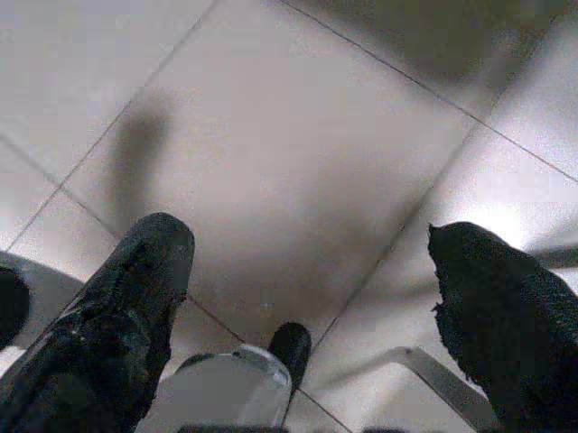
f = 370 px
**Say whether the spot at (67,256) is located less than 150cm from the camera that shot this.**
yes

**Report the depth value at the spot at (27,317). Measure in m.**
0.370m

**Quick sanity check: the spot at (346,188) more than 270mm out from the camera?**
yes

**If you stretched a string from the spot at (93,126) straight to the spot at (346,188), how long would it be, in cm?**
52.1cm

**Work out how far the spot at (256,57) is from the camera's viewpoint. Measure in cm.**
72.4cm

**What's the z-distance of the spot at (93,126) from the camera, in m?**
0.736m

